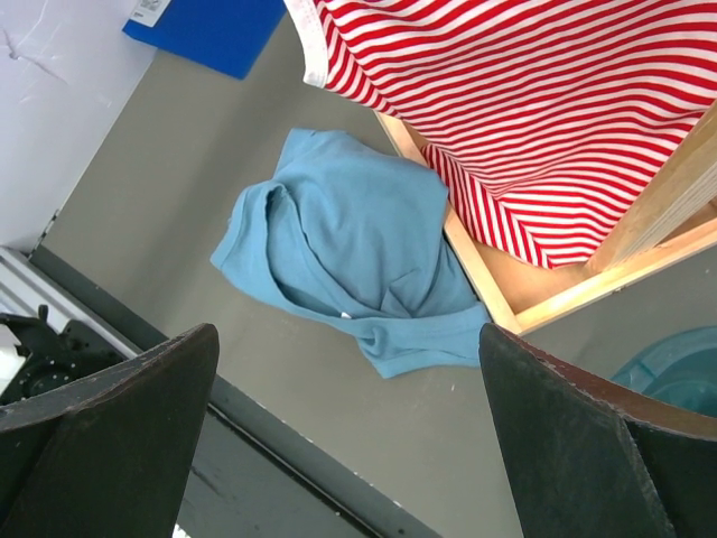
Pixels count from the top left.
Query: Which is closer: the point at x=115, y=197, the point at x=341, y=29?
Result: Depth-wise, of the point at x=115, y=197 and the point at x=341, y=29, the nearer is the point at x=341, y=29.
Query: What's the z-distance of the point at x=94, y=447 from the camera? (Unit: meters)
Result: Along the camera's viewing axis, the point at x=94, y=447 is 0.078 metres out.
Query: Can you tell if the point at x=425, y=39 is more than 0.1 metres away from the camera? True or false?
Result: true
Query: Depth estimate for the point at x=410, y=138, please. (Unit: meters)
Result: The depth at the point at x=410, y=138 is 0.445 metres.
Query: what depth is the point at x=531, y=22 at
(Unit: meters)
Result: The distance between the camera and the point at x=531, y=22 comes out to 0.213 metres.
